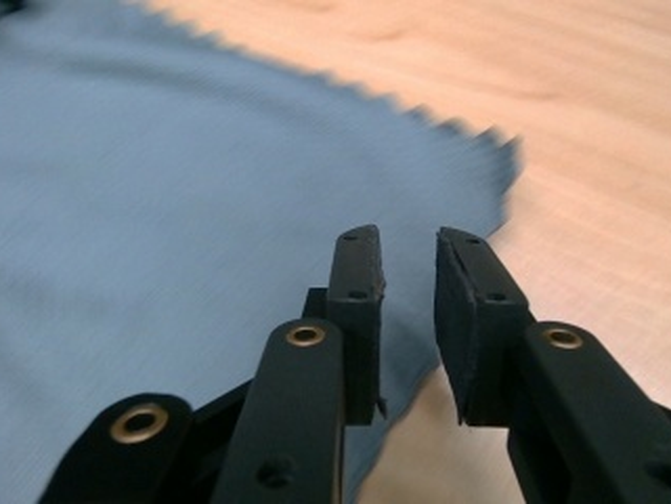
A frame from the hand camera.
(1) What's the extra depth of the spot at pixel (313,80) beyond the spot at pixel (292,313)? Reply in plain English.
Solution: Roughly 4.3 centimeters.
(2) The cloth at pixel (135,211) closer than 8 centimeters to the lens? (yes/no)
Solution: no
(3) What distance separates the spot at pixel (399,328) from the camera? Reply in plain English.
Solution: Roughly 10.5 centimeters.
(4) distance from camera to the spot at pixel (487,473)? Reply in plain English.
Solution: Approximately 10.4 centimeters.
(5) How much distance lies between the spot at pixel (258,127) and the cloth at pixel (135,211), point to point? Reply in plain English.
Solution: About 4.9 centimeters.
